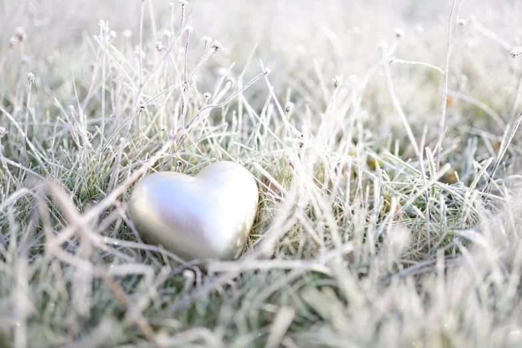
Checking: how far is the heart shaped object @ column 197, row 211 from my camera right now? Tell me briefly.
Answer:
Roughly 33.5 cm from the viewpoint.
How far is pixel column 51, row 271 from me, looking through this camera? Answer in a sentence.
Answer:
The depth is 33.0 cm.
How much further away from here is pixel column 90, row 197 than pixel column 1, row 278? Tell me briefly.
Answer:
Estimated 8.4 cm.
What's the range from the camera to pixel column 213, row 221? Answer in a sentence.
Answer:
I'd say 33.7 cm.
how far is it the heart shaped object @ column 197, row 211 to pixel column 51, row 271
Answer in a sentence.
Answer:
It comes to 8.5 cm.
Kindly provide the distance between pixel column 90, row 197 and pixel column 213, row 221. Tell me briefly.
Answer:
Somewhere around 10.8 cm.
